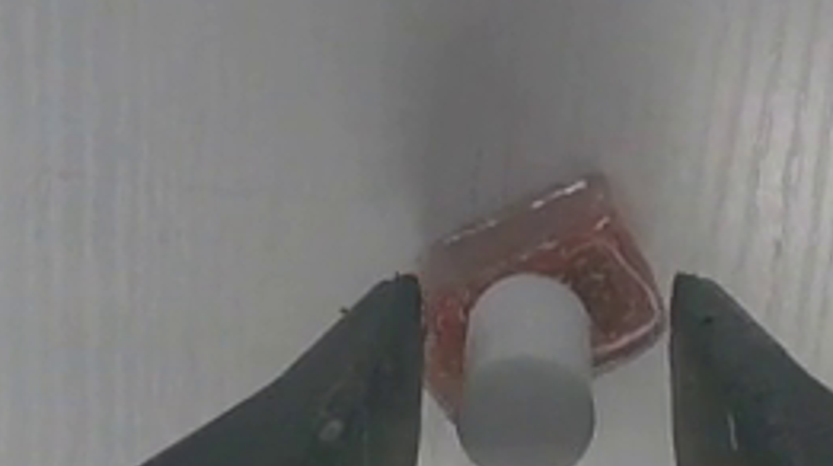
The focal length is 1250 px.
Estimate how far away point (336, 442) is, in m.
0.094
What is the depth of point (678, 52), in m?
0.194
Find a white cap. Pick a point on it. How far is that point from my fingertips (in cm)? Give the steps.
Where the fingertips would meet: pixel (544, 307), depth ≈ 14.9 cm
White cap: pixel (528, 406), depth ≈ 14.6 cm
Ahead = object depth - fingertip depth = 14.6 - 14.9 = -0.3 cm
Right of the fingertips ≈ -0.2 cm
Down from the fingertips ≈ 1.1 cm
Total distance = √(ahead² + right² + down²) = √((-0.3)² + (-0.2)² + 1.1²) = 1.2 cm
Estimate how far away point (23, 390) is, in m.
0.205
